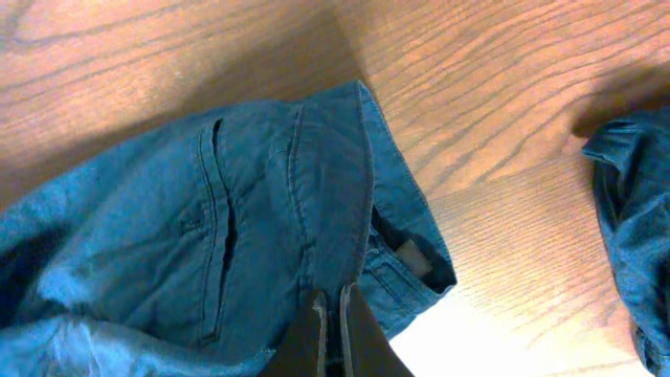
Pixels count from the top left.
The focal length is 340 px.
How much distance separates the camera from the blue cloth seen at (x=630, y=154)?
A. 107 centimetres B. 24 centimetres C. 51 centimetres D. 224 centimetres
B
